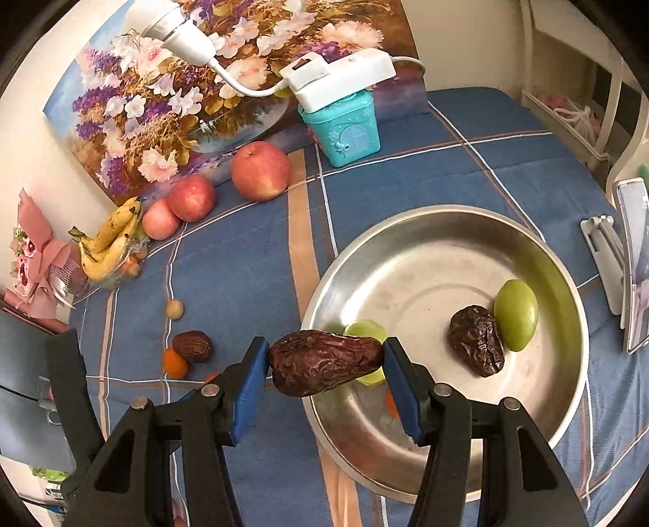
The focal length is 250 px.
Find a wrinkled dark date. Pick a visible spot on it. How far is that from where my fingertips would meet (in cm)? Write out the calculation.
Where the fingertips would meet: at (325, 347), depth ~ 12.9 cm
Wrinkled dark date: at (325, 363), depth ~ 10.2 cm
Ahead = object depth - fingertip depth = 10.2 - 12.9 = -2.7 cm
Right of the fingertips ~ -0.1 cm
Down from the fingertips ~ 0.0 cm
Total distance = sqrt(ahead**2 + right**2 + down**2) = sqrt((-2.7)**2 + (-0.1)**2 + 0.0**2) = 2.7 cm
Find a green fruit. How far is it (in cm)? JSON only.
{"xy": [517, 314], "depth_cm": 13.5}
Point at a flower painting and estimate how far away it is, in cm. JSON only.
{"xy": [170, 93], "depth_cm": 22.9}
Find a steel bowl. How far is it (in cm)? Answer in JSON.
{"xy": [446, 219], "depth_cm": 18.9}
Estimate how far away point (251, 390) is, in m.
0.083
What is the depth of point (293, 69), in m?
0.184
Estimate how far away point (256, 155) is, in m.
0.260
